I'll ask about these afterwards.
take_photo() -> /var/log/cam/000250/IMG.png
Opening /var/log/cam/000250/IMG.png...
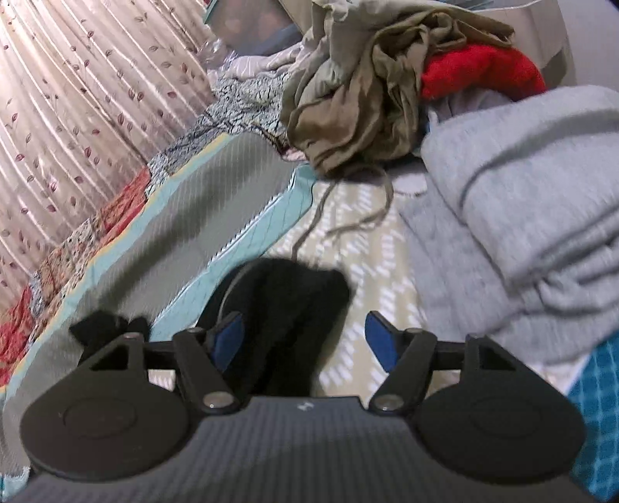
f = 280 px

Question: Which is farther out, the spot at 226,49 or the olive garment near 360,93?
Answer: The spot at 226,49.

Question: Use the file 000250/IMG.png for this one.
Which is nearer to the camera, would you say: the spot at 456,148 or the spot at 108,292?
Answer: The spot at 456,148.

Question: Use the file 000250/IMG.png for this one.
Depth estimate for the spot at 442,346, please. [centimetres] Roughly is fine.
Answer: 8cm.

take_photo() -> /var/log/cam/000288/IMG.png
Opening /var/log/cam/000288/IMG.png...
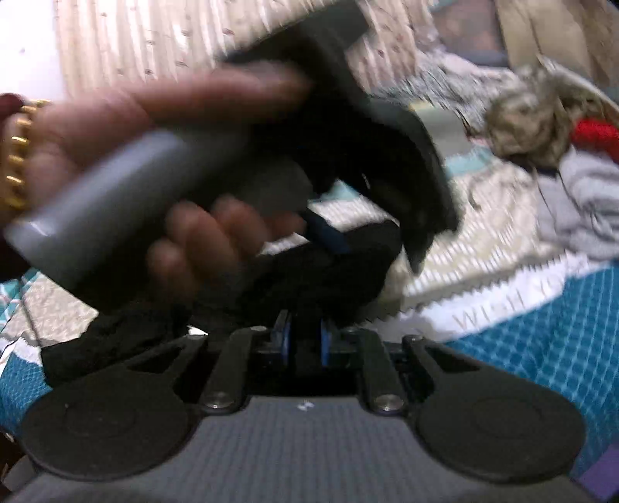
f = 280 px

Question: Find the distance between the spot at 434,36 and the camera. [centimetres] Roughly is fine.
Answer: 96cm.

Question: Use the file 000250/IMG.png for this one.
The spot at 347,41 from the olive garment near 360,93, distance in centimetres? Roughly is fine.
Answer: 6cm.

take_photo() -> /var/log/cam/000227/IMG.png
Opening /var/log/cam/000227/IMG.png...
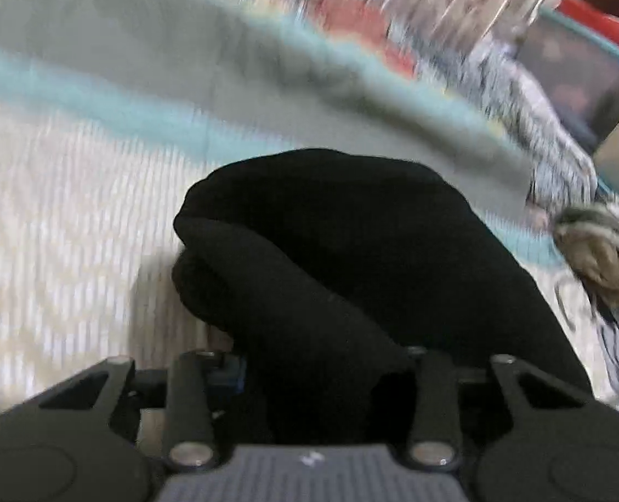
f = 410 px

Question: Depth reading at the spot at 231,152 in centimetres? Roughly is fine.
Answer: 42cm.

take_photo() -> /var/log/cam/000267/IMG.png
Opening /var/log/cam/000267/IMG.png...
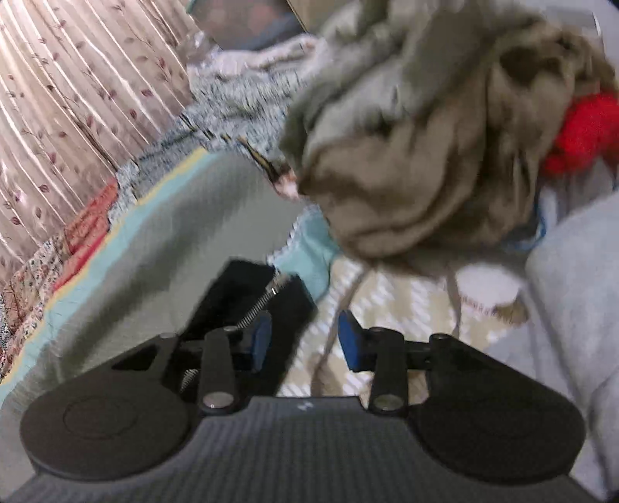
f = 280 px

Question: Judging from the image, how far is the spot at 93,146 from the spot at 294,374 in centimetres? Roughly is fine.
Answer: 117cm.

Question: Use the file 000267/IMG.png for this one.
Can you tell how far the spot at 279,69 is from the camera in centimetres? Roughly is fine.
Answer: 45cm.

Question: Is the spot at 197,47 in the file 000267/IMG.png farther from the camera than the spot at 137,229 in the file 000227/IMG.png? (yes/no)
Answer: Yes.

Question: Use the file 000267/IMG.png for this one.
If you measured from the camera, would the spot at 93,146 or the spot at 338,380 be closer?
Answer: The spot at 338,380.

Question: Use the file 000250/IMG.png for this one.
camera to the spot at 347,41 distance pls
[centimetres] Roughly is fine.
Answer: 22cm.

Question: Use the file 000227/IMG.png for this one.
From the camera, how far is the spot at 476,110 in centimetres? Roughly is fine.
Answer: 78cm.

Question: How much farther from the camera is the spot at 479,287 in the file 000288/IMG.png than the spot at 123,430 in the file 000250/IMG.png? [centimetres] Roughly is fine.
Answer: 18cm.

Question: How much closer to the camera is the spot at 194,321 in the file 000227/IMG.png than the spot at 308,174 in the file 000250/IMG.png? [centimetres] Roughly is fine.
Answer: 15cm.

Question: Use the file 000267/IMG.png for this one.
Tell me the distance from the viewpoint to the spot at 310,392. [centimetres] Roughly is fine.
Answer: 16cm.

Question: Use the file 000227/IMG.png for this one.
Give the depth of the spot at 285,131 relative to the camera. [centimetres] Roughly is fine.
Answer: 51cm.

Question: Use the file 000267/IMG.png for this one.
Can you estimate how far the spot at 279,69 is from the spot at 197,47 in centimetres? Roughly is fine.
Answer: 69cm.

